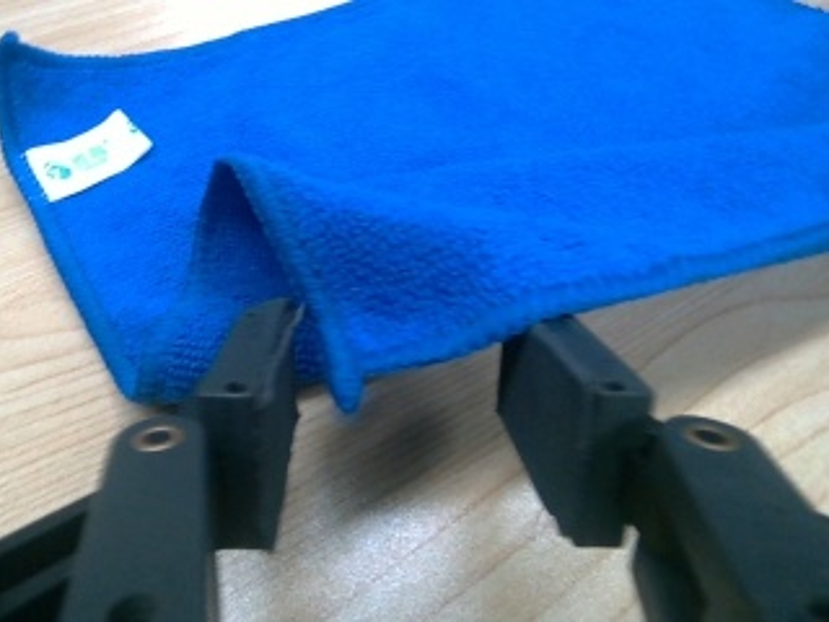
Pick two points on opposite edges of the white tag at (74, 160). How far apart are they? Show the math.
Actual span: about 3.4 cm
Endpoints: (37, 177), (139, 132)
Apparent span = sqrt((139 - 37)^2 + (177 - 132)^2) = 111 px
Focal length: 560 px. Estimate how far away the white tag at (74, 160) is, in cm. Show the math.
Distance = focal length * actual span / apparent span = 560 * 3.4 / 111 = 17.2 cm
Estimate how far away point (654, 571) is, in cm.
6.6
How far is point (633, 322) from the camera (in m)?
0.141
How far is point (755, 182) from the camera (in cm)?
14.2
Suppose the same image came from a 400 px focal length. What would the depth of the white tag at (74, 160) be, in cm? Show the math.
Distance = focal length * actual span / apparent span = 400 * 3.4 / 111 = 12.3 cm
